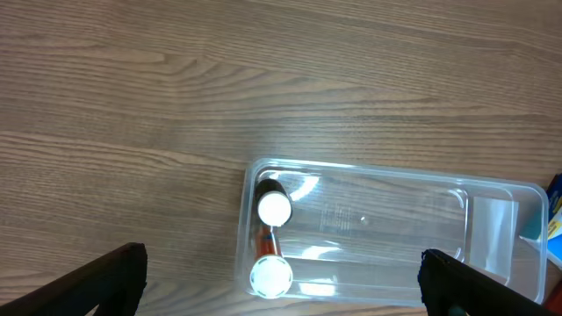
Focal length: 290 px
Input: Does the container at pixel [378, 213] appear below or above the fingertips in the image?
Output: The container at pixel [378, 213] appears above the fingertips in the image.
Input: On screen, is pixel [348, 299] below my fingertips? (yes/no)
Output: Yes.
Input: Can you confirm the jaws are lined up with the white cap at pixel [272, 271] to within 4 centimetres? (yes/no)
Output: No
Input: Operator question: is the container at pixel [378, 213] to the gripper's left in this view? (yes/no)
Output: No
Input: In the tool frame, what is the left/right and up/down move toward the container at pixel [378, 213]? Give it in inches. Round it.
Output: The gripper should go 5 inches right and 6 inches down.
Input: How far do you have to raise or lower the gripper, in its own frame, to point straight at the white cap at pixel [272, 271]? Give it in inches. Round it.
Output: The up/down move of the end effector in its own frame that lines it up with the white cap at pixel [272, 271] is 3 inches down.
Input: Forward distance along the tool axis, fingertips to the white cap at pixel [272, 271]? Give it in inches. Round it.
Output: 2 inches along the approach axis.
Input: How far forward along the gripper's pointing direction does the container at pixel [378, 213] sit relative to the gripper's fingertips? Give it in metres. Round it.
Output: About 0.24 metres, forward only.
